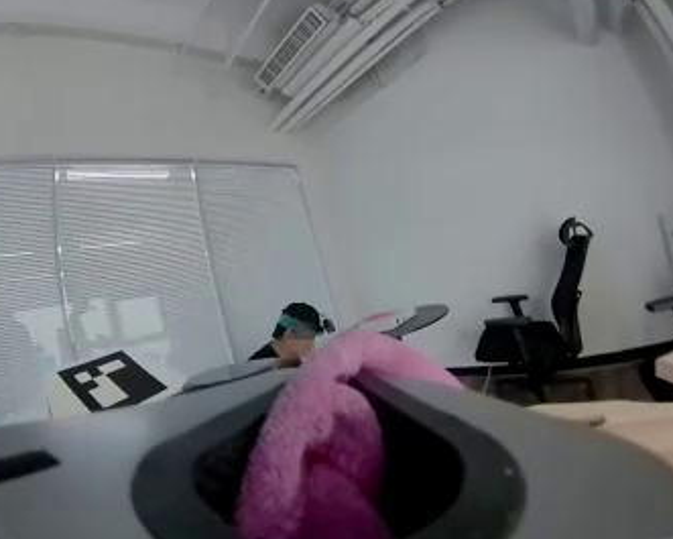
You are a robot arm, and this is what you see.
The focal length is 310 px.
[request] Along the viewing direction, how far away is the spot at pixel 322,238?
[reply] 298.5 cm
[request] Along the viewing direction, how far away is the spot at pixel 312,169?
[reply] 305.6 cm
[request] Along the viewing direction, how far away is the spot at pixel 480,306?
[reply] 211.0 cm
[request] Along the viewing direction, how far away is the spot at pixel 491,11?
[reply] 155.4 cm
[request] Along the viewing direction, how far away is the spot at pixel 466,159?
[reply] 198.1 cm
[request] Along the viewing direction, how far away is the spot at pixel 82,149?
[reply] 172.5 cm
